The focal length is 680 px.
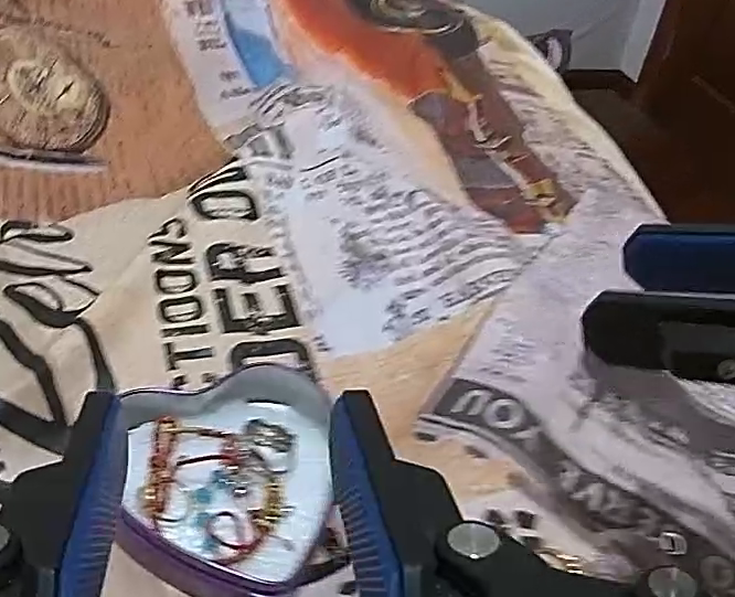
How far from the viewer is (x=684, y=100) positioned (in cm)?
198.8

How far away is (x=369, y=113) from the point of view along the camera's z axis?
1.722 ft

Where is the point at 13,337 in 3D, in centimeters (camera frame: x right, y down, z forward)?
(-16.2, 2.0, 28.2)

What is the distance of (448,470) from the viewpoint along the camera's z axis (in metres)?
0.269

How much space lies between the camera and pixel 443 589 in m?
0.077

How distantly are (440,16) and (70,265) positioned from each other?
543mm

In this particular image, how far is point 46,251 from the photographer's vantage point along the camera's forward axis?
0.371 m

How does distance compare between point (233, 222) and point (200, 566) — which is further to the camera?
point (233, 222)

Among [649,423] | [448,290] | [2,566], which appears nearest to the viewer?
[2,566]

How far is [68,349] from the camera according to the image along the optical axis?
28.4 cm

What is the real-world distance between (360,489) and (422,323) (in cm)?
25.3

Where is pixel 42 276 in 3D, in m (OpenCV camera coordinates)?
(-0.175, -0.010, 0.337)

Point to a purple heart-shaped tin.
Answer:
[231,574]

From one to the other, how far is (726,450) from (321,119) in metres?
0.353

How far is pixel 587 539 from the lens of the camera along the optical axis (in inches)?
10.01

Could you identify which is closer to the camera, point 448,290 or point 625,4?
point 448,290

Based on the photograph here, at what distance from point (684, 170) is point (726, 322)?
212.1cm

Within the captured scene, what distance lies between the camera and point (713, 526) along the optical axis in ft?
0.871

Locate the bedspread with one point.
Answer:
[120, 248]
